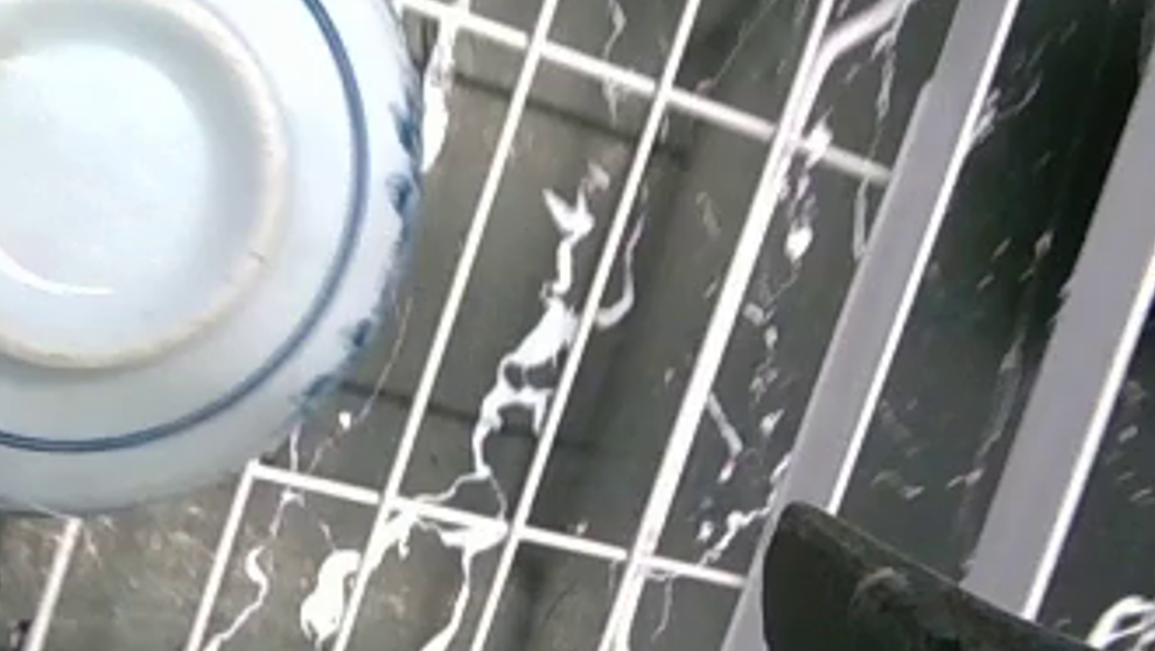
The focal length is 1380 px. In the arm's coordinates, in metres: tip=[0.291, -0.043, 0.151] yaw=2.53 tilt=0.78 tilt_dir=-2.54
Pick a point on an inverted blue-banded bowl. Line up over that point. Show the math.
Inverted blue-banded bowl: pixel (36, 173)
Where the gripper would land: (267, 436)
Gap right in the image ~ -0.031 m
Gap up in the image ~ 0.037 m
Image right, in the arm's axes = (cos(yaw), sin(yaw)) = (cos(2.53), sin(2.53)) = (-0.819, 0.574)
Image up, in the arm's axes = (-sin(yaw), cos(yaw)) = (-0.574, -0.819)
Move = gap right * image right + gap up * image up = -0.031 * (-0.819, 0.574) + 0.037 * (-0.574, -0.819) = (0.004, -0.048) m
Goal = tip + move = (0.291, -0.043) + (0.004, -0.048) = (0.295, -0.091) m
Length of the move = sqrt(0.004**2 + (-0.048)**2) = 0.048 m
Lined up already (within 0.02 m)? 0.048 >= 0.02, so no
